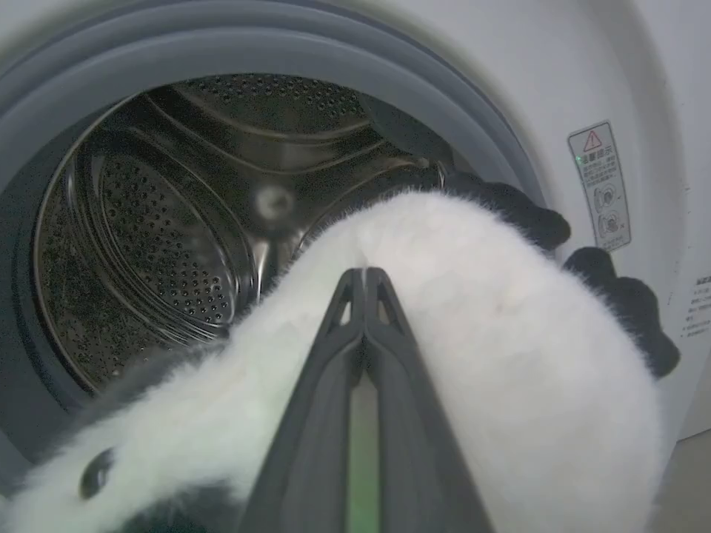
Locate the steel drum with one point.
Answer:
(152, 237)

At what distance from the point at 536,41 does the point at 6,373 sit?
0.319 metres

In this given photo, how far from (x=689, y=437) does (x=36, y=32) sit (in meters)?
1.000

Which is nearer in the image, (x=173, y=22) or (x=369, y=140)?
(x=173, y=22)

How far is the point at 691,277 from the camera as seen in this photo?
21.3cm

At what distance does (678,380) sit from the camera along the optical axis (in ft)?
0.827

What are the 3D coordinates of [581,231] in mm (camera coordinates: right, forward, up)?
(133, 207, 21)

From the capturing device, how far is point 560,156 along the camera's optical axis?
186mm

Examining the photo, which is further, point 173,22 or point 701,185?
point 701,185

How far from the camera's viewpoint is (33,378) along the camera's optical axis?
22.2 centimetres

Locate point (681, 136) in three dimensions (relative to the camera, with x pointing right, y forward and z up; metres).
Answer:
(0.169, 0.174, 0.067)

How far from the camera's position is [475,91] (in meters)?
0.165

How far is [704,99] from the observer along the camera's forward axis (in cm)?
16.9

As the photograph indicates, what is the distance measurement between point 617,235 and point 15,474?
1.213 feet

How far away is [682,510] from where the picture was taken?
536 mm

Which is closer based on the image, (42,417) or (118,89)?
(118,89)

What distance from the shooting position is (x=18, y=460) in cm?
19.3

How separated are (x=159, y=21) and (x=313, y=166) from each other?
405 mm
